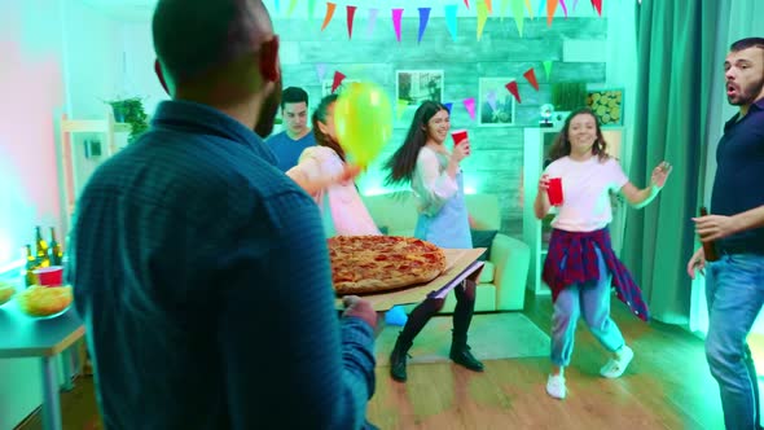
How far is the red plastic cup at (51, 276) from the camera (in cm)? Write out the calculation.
Opposite edges: (36, 276), (63, 276)
True size ≈ 10.6 cm
Size in the image = 63 - 36 = 27 px
Focal length ≈ 550 px
Distance from the camera = focal length × true size / size in the image = 550 × 10.6 / 27 = 215.9 cm
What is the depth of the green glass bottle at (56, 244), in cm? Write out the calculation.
Opposite edges: (54, 227), (57, 265)
True size ≈ 19.0 cm
Size in the image = √((57 - 54)² + (265 - 227)²) = 38 px
Distance from the camera = focal length × true size / size in the image = 550 × 19.0 / 38 = 275.0 cm
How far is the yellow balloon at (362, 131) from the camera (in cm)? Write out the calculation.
Opposite edges: (362, 81), (362, 169)
True size ≈ 31.7 cm
Size in the image = 169 - 81 = 88 px
Distance from the camera = focal length × true size / size in the image = 550 × 31.7 / 88 = 198.1 cm
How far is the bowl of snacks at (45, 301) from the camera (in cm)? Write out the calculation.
Opposite edges: (18, 300), (72, 301)
True size ≈ 18.6 cm
Size in the image = √((72 - 18)² + (301 - 300)²) = 54 px
Distance from the camera = focal length × true size / size in the image = 550 × 18.6 / 54 = 189.4 cm
